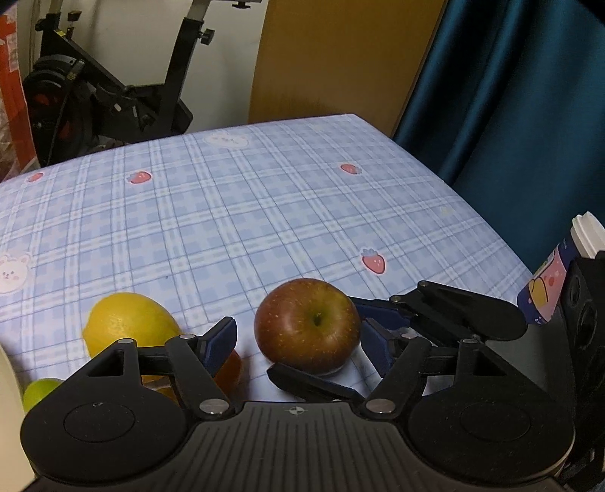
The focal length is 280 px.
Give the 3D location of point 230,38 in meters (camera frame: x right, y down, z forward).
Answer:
(-0.257, -0.835, 0.824)

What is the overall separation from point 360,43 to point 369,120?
176mm

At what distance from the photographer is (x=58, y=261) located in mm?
186

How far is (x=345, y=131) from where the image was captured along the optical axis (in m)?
0.452

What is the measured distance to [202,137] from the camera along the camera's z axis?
0.352 meters

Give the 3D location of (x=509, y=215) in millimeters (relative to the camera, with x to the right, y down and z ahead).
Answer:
(359, -69, 375)

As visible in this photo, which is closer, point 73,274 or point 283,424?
point 283,424

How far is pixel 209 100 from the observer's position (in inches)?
39.82

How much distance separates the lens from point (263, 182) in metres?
0.308

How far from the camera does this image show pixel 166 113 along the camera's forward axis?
0.779m

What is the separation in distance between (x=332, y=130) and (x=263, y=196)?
23.6cm

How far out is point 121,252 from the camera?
210mm

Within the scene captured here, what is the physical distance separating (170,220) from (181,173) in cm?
7.9

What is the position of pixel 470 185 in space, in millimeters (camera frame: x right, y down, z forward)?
(319, -130, 439)

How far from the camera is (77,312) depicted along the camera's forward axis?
166 mm

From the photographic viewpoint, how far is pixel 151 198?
0.844 ft

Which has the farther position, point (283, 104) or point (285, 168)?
point (283, 104)

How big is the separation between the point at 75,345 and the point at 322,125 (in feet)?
1.532

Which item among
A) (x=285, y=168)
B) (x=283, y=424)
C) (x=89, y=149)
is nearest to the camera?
(x=283, y=424)

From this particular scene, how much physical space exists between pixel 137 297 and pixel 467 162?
1.813ft

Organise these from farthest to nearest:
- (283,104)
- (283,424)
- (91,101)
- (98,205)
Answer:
(91,101), (283,104), (98,205), (283,424)

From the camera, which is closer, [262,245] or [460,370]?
[460,370]

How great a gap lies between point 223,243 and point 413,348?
186 millimetres
